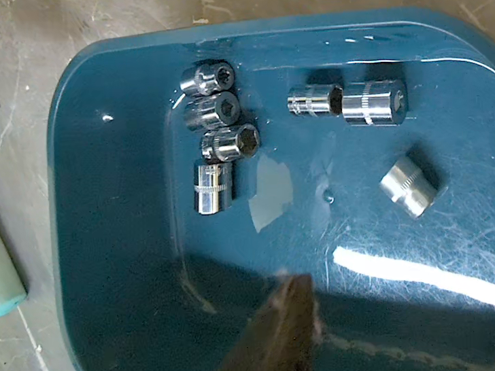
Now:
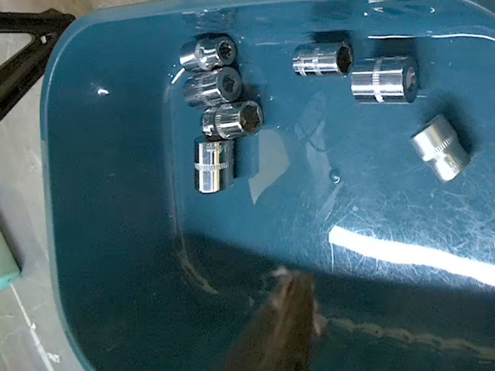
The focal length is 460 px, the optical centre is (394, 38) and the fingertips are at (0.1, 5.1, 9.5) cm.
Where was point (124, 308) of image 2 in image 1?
[126, 328]
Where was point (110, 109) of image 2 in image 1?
[114, 134]
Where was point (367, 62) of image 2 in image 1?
[357, 85]
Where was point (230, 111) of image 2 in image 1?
[229, 135]
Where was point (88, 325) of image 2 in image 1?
[91, 345]
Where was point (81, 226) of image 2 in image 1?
[86, 247]
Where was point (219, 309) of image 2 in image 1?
[220, 328]
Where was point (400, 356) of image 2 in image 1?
out of view
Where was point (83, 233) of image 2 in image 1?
[88, 254]
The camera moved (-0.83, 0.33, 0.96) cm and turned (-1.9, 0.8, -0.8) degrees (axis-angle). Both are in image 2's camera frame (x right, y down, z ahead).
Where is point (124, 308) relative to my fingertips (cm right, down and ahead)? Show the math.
In image 1: (126, 328)
Lens distortion: small
Without the rotation = (126, 328) rotated by (1.9, -0.8, 0.8) degrees = (119, 306)
Shift in x = 119 - 124 = -5 px, too small to triangulate
Depth by eye ~ 23.4 cm
Right of the camera ~ -13.8 cm
Down from the camera ~ 12.9 cm
Offset = (right, down, depth) - fingertips = (-13.8, 12.9, 23.4) - (0.1, 5.1, 9.5) = (-13.9, 7.8, 13.9) cm
Between the fingers? no
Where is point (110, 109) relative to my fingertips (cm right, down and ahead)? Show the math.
In image 1: (114, 134)
Lens distortion: small
Without the rotation = (114, 134) rotated by (1.9, -0.8, 0.8) degrees = (106, 115)
Shift in y = 115 - 109 = 6 px, too small to triangulate
Depth by eye ~ 24.2 cm
Right of the camera ~ -15.0 cm
Down from the camera ~ 3.5 cm
Offset = (right, down, depth) - fingertips = (-15.0, 3.5, 24.2) - (0.1, 5.1, 9.5) = (-15.1, -1.6, 14.7) cm
Between the fingers? no
